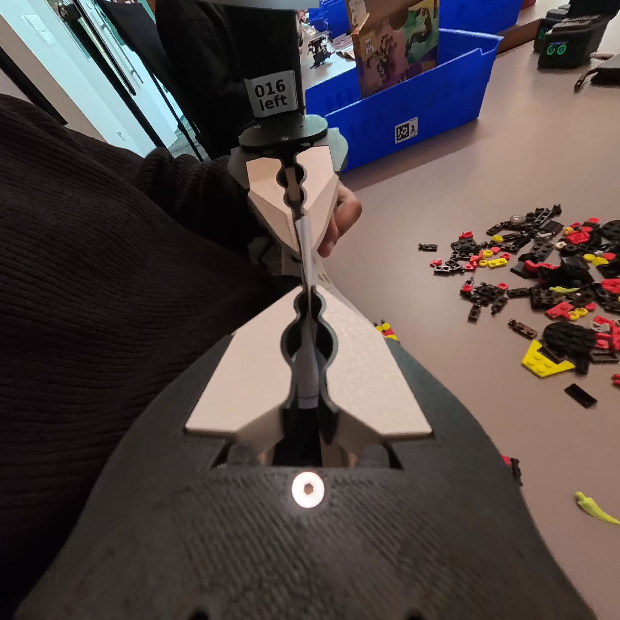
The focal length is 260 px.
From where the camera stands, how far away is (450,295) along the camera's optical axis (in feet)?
0.91

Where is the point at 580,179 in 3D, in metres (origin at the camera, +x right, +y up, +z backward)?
(0.328, 0.158, -0.315)

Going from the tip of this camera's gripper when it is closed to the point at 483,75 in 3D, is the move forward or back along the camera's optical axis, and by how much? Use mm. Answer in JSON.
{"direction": "forward", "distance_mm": 259}

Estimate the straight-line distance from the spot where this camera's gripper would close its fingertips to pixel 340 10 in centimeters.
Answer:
165.4

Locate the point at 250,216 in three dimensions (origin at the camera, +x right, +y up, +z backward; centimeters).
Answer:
(-7.9, 12.5, -34.6)

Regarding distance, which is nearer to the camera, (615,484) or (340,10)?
(615,484)

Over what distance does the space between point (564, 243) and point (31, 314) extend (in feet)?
1.47

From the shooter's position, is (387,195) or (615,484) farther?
(387,195)

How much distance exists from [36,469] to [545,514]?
0.967 feet

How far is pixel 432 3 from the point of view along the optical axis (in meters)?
0.43

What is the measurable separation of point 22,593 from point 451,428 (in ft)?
0.71

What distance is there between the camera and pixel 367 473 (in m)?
0.05

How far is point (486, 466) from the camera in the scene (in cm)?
5.7

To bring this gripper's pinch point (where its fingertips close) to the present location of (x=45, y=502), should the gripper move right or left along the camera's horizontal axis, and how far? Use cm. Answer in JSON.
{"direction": "left", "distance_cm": 13.2}

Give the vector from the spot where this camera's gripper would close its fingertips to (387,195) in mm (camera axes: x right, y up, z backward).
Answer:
(125, 169, -265)

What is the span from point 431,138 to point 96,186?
52.2 centimetres

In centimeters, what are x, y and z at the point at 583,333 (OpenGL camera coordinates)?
(22.4, -1.9, -21.3)

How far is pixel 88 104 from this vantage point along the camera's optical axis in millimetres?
3056

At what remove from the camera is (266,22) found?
0.547ft

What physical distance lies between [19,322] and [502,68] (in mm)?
875

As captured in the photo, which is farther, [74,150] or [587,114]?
[587,114]

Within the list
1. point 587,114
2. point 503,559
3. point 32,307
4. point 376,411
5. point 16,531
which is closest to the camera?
point 503,559

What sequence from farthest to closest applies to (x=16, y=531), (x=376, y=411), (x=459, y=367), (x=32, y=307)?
1. (x=459, y=367)
2. (x=32, y=307)
3. (x=16, y=531)
4. (x=376, y=411)

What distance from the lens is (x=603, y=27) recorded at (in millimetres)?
430

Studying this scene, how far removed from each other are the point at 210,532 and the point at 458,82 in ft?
1.96

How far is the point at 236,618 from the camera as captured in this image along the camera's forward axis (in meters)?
0.04

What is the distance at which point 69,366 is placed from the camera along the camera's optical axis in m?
0.16
